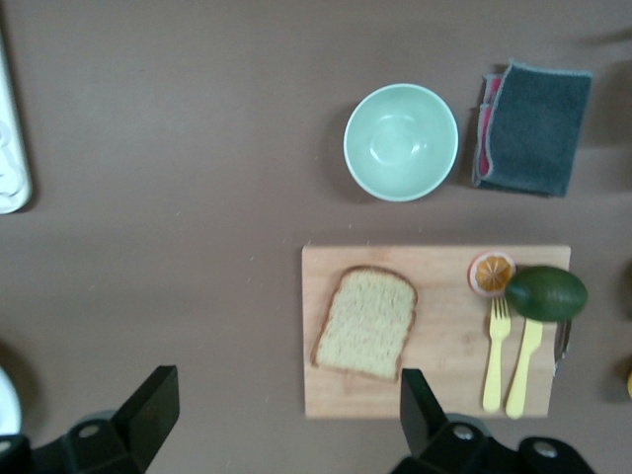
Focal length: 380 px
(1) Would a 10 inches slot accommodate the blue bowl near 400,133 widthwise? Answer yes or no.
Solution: yes
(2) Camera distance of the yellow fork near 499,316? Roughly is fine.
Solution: 19 inches or so.
